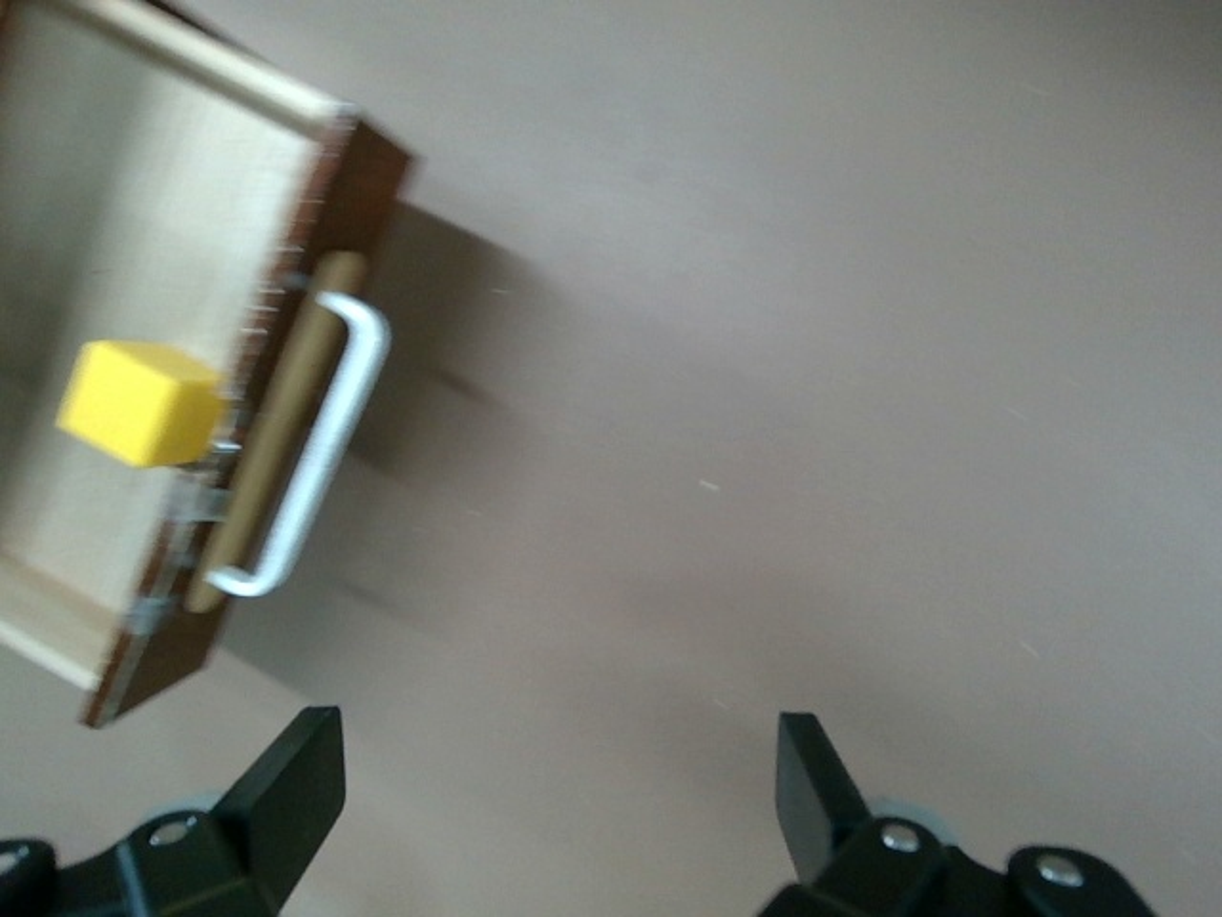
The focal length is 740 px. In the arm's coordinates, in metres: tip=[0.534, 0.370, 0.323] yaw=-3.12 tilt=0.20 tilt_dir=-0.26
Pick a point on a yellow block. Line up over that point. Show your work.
Yellow block: pixel (142, 400)
Going straight down, the gripper lands at: (689, 520)
Error right in the image ≈ -0.254 m
Error up in the image ≈ 0.082 m
Image right, in the arm's axes = (cos(yaw), sin(yaw)) = (cos(-3.12), sin(-3.12)) = (-1.000, -0.022)
Image up, in the arm's axes = (-sin(yaw), cos(yaw)) = (0.022, -1.000)
Move = error right × image right + error up × image up = -0.254 × (-1.000, -0.022) + 0.082 × (0.022, -1.000) = (0.256, -0.076) m
New position = tip + move = (0.534, 0.370) + (0.256, -0.076) = (0.790, 0.294) m
Distance to move = √(0.256² + (-0.076)²) = 0.267 m
Lined up already (within 0.02 m)? 0.267 ≥ 0.02, so no
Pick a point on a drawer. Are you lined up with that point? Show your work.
Drawer: pixel (188, 191)
Going straight down, the gripper lands at: (689, 520)
Error right in the image ≈ -0.257 m
Error up in the image ≈ 0.194 m
Image right, in the arm's axes = (cos(yaw), sin(yaw)) = (cos(-3.12), sin(-3.12)) = (-1.000, -0.022)
Image up, in the arm's axes = (-sin(yaw), cos(yaw)) = (0.022, -1.000)
Move = error right × image right + error up × image up = -0.257 × (-1.000, -0.022) + 0.194 × (0.022, -1.000) = (0.261, -0.188) m
New position = tip + move = (0.534, 0.370) + (0.261, -0.188) = (0.795, 0.182) m
Distance to move = √(0.261² + (-0.188)²) = 0.322 m
Lined up (within 0.02 m)? 0.322 ≥ 0.02, so no
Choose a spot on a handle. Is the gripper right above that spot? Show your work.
Handle: pixel (363, 358)
Going straight down, the gripper lands at: (689, 520)
Error right in the image ≈ -0.147 m
Error up in the image ≈ 0.100 m
Image right, in the arm's axes = (cos(yaw), sin(yaw)) = (cos(-3.12), sin(-3.12)) = (-1.000, -0.022)
Image up, in the arm's axes = (-sin(yaw), cos(yaw)) = (0.022, -1.000)
Move = error right × image right + error up × image up = -0.147 × (-1.000, -0.022) + 0.100 × (0.022, -1.000) = (0.149, -0.097) m
New position = tip + move = (0.534, 0.370) + (0.149, -0.097) = (0.683, 0.273) m
Distance to move = √(0.149² + (-0.097)²) = 0.178 m
Lined up (within 0.02 m)? 0.178 ≥ 0.02, so no
